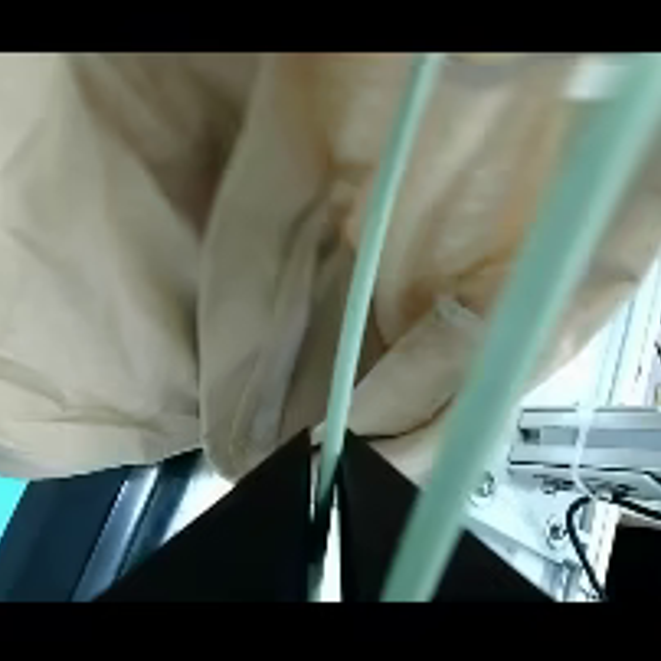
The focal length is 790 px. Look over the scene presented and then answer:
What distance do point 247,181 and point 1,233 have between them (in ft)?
0.347

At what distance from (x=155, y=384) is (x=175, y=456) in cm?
3.8

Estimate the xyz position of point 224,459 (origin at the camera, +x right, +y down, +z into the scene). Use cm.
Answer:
(-4.5, 5.5, 33.0)

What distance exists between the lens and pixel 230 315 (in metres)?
0.331

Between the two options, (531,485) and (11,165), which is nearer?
(11,165)

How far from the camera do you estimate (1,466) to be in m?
0.281

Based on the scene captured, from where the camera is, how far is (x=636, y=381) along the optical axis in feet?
1.686

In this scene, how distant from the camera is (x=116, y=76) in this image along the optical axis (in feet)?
1.021

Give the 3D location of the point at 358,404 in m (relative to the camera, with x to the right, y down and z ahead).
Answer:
(0.013, 0.033, 0.357)

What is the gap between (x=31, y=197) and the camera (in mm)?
287

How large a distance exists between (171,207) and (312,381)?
0.324 feet

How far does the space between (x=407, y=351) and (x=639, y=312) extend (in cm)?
23.6

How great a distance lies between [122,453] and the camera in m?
0.305

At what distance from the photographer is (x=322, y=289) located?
0.363 m

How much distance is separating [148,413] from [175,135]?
0.116m

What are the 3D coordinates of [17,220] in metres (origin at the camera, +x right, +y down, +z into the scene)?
(-0.114, -0.040, 0.284)

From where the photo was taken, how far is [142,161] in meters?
0.312

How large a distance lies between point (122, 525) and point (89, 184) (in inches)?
5.35

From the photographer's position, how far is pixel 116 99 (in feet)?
1.014
